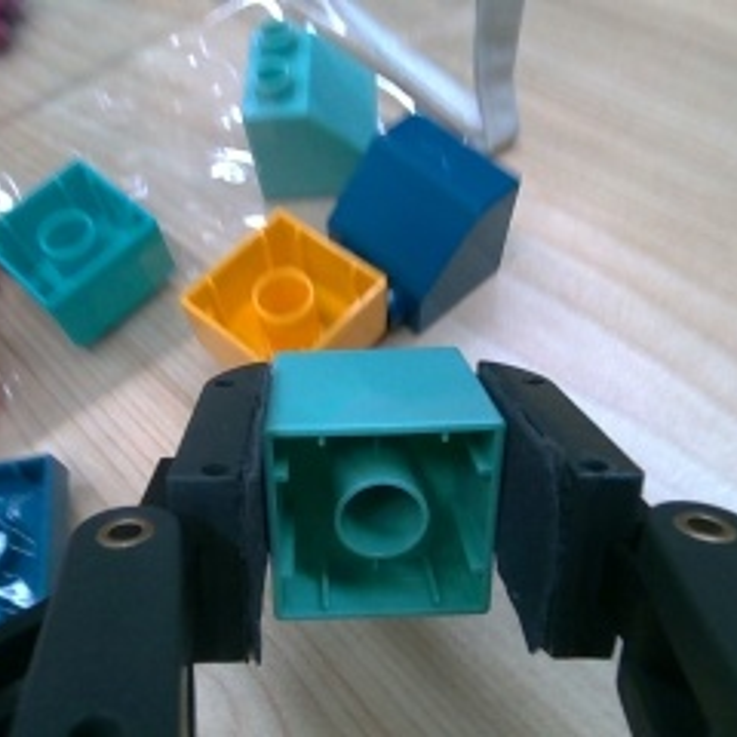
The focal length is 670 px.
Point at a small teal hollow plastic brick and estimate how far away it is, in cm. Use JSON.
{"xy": [78, 244], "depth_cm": 16.0}
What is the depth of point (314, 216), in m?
0.178
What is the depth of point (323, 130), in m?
0.158
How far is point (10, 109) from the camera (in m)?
0.208
